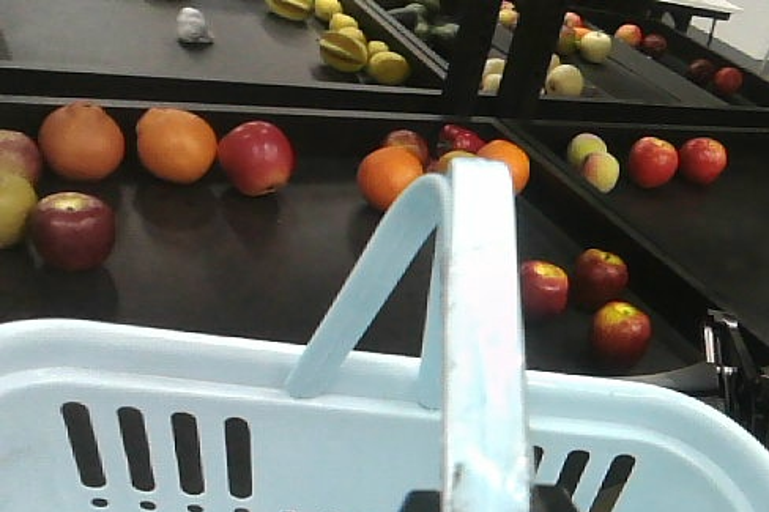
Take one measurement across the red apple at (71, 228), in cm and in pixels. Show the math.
Real size ≈ 8.0 cm
Edge pixels: (71, 192), (71, 270)
Apparent size = 270 - 192 = 78 px
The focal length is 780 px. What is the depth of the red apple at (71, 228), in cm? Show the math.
Distance from the camera = focal length × real size / apparent size = 780 × 8.0 / 78 = 80.0 cm
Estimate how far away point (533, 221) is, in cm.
123.4
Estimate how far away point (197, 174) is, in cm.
101.5
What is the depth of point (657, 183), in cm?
146.4
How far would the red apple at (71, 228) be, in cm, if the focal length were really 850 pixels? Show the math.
Distance from the camera = focal length × real size / apparent size = 850 × 8.0 / 78 = 87.2 cm
